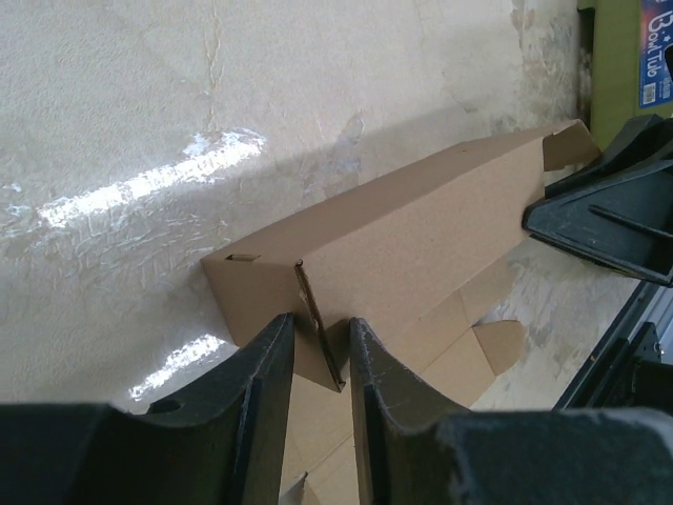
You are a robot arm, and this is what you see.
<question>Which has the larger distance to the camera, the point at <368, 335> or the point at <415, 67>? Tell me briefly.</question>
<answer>It would be the point at <415, 67>.</answer>
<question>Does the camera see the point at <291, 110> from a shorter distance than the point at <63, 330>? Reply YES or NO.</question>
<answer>NO</answer>
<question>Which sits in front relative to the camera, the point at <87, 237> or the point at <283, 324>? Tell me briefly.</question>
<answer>The point at <283, 324> is the nearer one.</answer>
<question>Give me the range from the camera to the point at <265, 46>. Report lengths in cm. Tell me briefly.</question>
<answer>Maybe 22.6 cm.</answer>
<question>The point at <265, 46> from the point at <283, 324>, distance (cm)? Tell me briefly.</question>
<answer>Close to 16.9 cm.</answer>
